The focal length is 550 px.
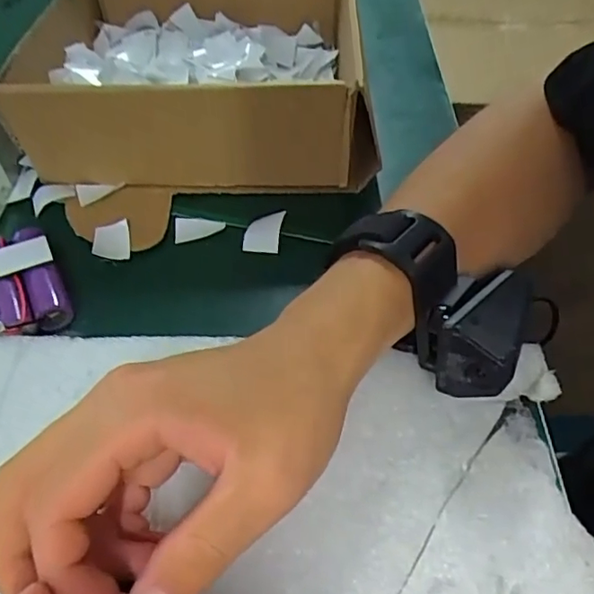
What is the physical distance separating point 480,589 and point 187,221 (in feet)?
0.808

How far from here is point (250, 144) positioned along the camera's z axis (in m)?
0.330

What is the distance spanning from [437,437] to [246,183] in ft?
0.648

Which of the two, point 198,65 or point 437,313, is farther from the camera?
point 198,65

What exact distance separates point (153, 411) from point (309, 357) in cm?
6.2

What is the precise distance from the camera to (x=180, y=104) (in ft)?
1.006

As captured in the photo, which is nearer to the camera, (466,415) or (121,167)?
(466,415)

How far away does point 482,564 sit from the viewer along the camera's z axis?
0.206 metres

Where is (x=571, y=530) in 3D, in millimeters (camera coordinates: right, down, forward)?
(105, 89, 212)

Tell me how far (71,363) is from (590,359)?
875 millimetres

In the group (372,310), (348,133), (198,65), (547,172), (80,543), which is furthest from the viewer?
(198,65)

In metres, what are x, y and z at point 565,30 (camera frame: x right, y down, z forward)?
(0.347, -0.344, 0.715)

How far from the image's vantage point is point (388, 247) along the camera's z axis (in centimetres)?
23.7

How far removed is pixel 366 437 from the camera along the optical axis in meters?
0.239

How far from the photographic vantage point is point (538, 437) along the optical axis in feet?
0.793

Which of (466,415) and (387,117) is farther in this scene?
(387,117)

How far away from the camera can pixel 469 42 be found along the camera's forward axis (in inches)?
27.92

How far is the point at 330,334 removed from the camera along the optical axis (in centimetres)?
21.8

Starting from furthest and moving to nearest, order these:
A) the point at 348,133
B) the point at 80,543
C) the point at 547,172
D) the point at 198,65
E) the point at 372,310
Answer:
the point at 198,65, the point at 348,133, the point at 547,172, the point at 372,310, the point at 80,543

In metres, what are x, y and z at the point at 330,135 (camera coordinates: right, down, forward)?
(0.020, -0.095, 0.326)

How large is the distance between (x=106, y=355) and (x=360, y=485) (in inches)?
5.21

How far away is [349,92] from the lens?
303 millimetres

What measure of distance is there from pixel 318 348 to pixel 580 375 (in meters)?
0.874
